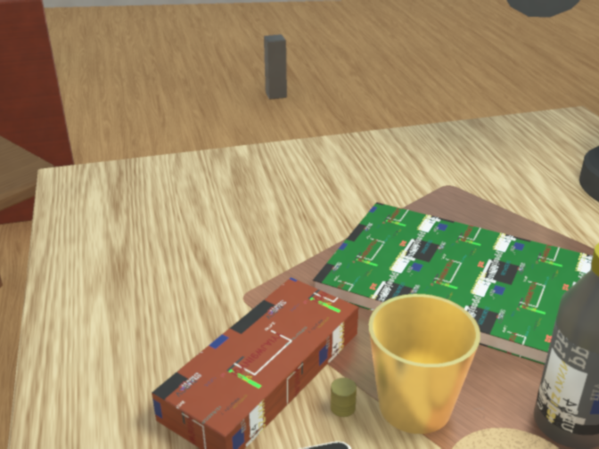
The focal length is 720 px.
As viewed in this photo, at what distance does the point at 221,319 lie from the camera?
652mm

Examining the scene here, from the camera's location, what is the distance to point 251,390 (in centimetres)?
53.4

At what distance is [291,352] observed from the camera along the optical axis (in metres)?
0.569

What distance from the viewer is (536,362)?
0.604 metres

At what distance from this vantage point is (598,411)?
0.507m

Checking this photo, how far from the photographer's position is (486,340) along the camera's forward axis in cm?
61.9

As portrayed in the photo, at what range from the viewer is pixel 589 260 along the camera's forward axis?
27.57 inches

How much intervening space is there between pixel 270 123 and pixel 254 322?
205.3cm

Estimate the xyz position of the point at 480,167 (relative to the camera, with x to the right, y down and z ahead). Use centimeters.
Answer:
(22.2, -6.9, 89.0)

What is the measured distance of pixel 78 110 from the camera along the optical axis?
8.887 feet

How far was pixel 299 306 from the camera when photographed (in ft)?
2.020

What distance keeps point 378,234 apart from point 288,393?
0.235 meters

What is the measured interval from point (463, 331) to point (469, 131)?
1.627ft

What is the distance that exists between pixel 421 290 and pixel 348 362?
0.105 metres

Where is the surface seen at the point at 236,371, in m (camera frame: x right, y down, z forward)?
(-0.048, 0.112, 0.551)

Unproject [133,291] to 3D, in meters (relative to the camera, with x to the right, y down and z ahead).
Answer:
(-0.158, 0.064, 0.686)

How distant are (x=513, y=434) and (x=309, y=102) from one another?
2306 millimetres
